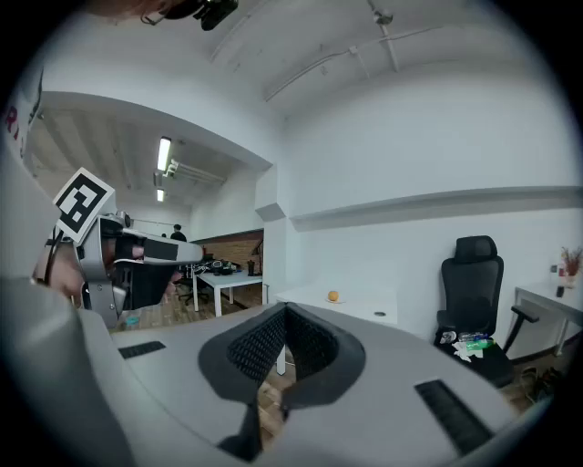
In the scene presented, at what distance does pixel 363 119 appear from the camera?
3.464ft

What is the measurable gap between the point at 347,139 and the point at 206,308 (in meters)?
3.144

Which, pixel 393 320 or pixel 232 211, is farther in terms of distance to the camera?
pixel 232 211

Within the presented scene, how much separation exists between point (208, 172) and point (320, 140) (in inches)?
109.06

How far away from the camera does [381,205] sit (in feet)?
3.500

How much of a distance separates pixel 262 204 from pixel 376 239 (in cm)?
124.6

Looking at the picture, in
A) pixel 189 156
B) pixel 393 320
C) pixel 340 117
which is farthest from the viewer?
pixel 189 156

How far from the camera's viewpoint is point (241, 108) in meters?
1.291

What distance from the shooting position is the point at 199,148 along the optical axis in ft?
7.438

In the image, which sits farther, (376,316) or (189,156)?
(189,156)

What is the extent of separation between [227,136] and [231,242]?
1967mm

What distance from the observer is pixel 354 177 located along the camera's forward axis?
1.095m

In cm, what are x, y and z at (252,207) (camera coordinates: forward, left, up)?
(209.8, 60.2, 41.6)

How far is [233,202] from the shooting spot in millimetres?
2546

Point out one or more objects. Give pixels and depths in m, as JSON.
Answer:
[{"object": "food", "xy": [333, 295], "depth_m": 0.853}]

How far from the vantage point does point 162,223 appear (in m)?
4.187

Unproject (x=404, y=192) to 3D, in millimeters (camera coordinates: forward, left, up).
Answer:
(831, -845, 305)

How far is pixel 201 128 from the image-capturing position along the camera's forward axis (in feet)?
3.229
